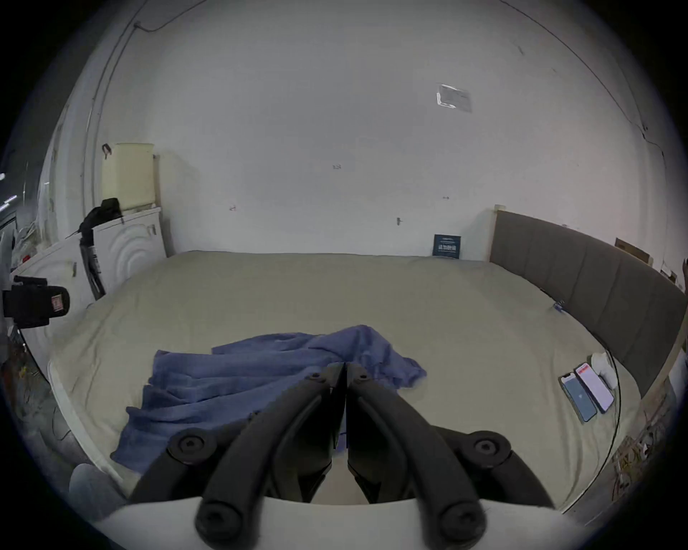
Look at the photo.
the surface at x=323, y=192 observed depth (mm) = 1022
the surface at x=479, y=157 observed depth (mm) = 879
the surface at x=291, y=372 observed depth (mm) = 316
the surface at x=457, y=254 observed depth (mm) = 1103
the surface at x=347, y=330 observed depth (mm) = 379
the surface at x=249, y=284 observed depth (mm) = 689
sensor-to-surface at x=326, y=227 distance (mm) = 1093
